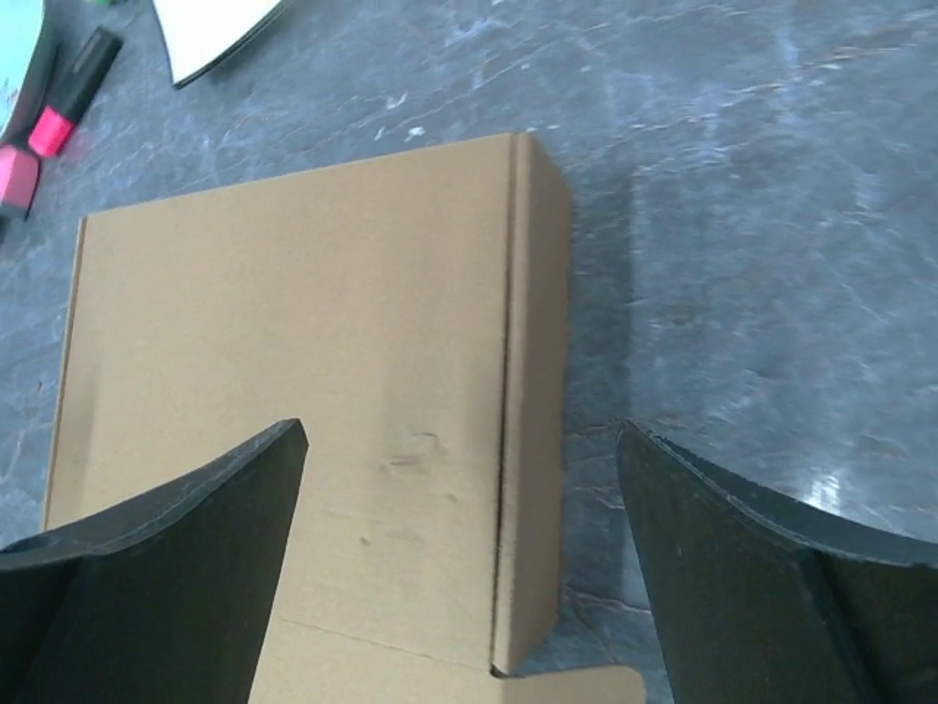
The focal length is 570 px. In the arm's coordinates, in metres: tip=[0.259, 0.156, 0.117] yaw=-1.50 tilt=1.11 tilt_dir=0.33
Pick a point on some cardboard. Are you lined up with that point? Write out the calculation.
Cardboard: pixel (375, 301)
Going straight down, the gripper lands at: (524, 438)
Gap right in the picture ~ -0.054 m
Gap up in the picture ~ 0.052 m
Picture right, in the arm's axes = (cos(yaw), sin(yaw)) = (cos(-1.50), sin(-1.50)) = (0.071, -0.997)
Picture up, in the arm's axes = (-sin(yaw), cos(yaw)) = (0.997, 0.071)
Move = gap right * picture right + gap up * picture up = -0.054 * (0.071, -0.997) + 0.052 * (0.997, 0.071) = (0.048, 0.058) m
Goal = tip + move = (0.259, 0.156) + (0.048, 0.058) = (0.307, 0.214) m
Distance to move = sqrt(0.048**2 + 0.058**2) = 0.075 m
Lined up (within 0.02 m)? 0.075 >= 0.02, so no
